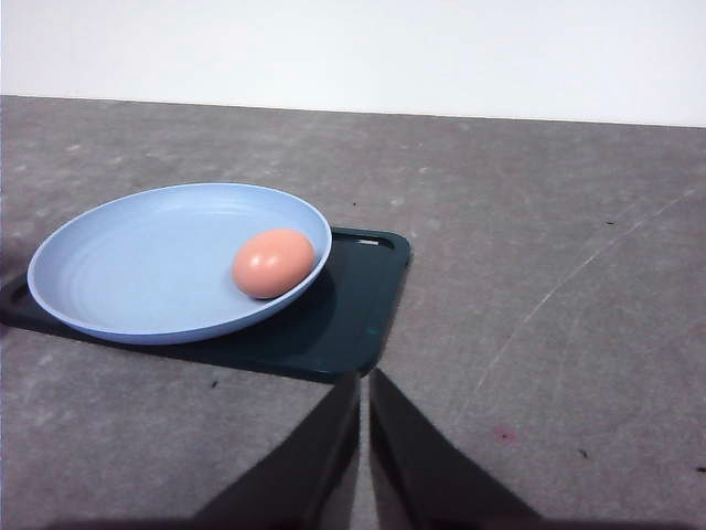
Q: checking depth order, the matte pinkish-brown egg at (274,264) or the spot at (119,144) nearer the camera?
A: The matte pinkish-brown egg at (274,264).
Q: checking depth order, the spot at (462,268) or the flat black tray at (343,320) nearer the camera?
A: The flat black tray at (343,320).
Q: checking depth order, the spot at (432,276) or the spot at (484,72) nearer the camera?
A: The spot at (432,276).
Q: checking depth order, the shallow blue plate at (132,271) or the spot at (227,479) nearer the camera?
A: The spot at (227,479).
